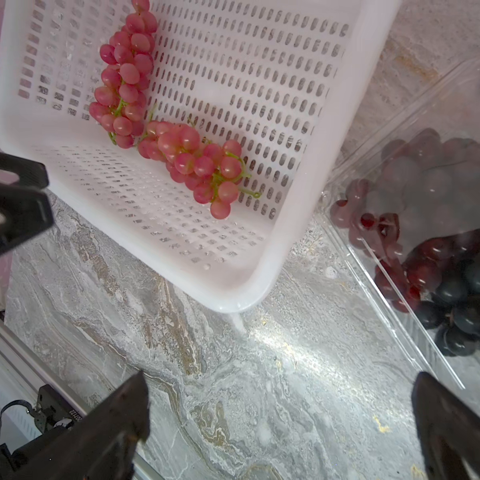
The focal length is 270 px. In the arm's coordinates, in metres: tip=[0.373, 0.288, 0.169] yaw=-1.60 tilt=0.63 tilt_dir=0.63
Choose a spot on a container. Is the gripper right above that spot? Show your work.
Container: pixel (444, 185)
Going straight down, the gripper lands at: (347, 301)
Offset right in the picture ≈ 0.064 m
Offset up in the picture ≈ 0.079 m
Picture right, in the arm's axes = (cos(yaw), sin(yaw)) = (cos(-1.60), sin(-1.60)) = (-0.029, -1.000)
Picture up, in the arm's axes = (-sin(yaw), cos(yaw)) = (1.000, -0.029)
Move = offset right * picture right + offset up * picture up = 0.064 * (-0.029, -1.000) + 0.079 * (1.000, -0.029) = (0.077, -0.066) m
Goal = tip + move = (0.373, 0.288) + (0.077, -0.066) = (0.450, 0.222) m
Distance to move = sqrt(0.077^2 + (-0.066)^2) = 0.101 m
Lined up (within 0.02 m)? 0.101 >= 0.02, so no
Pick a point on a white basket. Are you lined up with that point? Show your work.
White basket: pixel (265, 69)
Going straight down, the gripper lands at: (347, 301)
Offset right in the picture ≈ -0.076 m
Offset up in the picture ≈ 0.203 m
Picture right, in the arm's axes = (cos(yaw), sin(yaw)) = (cos(-1.60), sin(-1.60)) = (-0.029, -1.000)
Picture up, in the arm's axes = (-sin(yaw), cos(yaw)) = (1.000, -0.029)
Move = offset right * picture right + offset up * picture up = -0.076 * (-0.029, -1.000) + 0.203 * (1.000, -0.029) = (0.205, 0.070) m
Goal = tip + move = (0.373, 0.288) + (0.205, 0.070) = (0.578, 0.358) m
Distance to move = sqrt(0.205^2 + 0.070^2) = 0.217 m
Lined up (within 0.02 m)? 0.217 >= 0.02, so no
